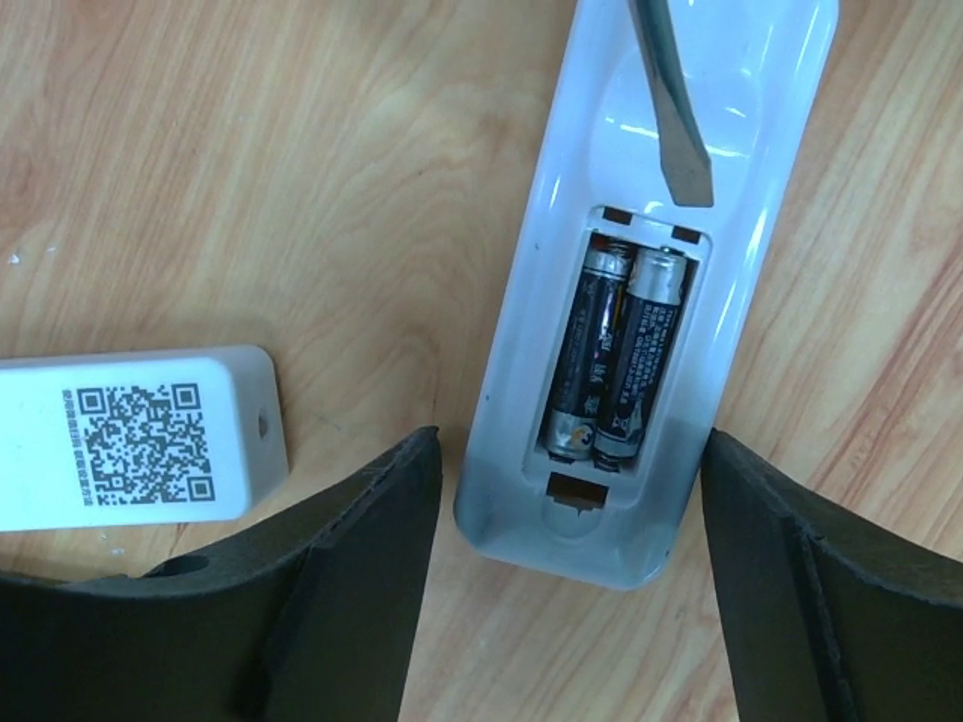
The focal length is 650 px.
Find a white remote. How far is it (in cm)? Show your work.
Location: (106, 439)
Edges: (98, 356), (108, 524)
Span in pixels = √((108 - 98)² + (524 - 356)²) = 168 px
True span ≈ 3.6 cm
Depth = focal length · true span / span in pixels = 650 · 3.6 / 168 = 13.9 cm
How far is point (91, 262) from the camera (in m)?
0.147
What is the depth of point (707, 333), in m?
0.127
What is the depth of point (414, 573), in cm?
12.5
